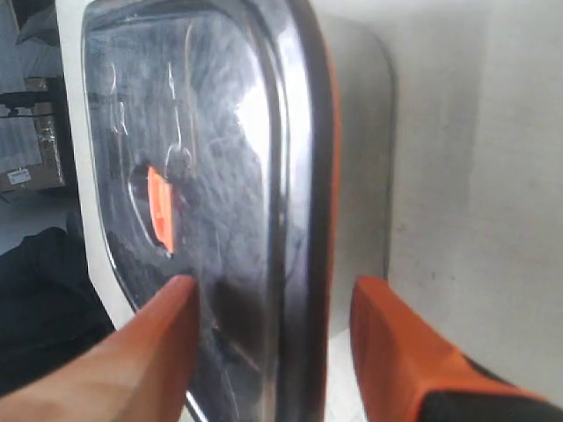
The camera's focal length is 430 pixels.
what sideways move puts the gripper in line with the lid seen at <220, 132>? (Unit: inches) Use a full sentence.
To be in line with the lid seen at <220, 132>, the fingertips should slide 0.6in left.
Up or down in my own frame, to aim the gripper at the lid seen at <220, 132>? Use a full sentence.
For pointing at the lid seen at <220, 132>, the required vertical shift in the gripper's own frame is up.
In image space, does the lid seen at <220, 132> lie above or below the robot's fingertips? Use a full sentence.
The lid seen at <220, 132> appears above the robot's fingertips in the camera image.
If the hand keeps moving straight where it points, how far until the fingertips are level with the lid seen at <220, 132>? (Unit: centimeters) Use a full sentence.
The forward offset of the lid seen at <220, 132> from the gripper's fingertips along the approach axis is 1.1cm.
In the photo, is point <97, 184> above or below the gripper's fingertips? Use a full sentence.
In the photo, point <97, 184> is above the gripper's fingertips.
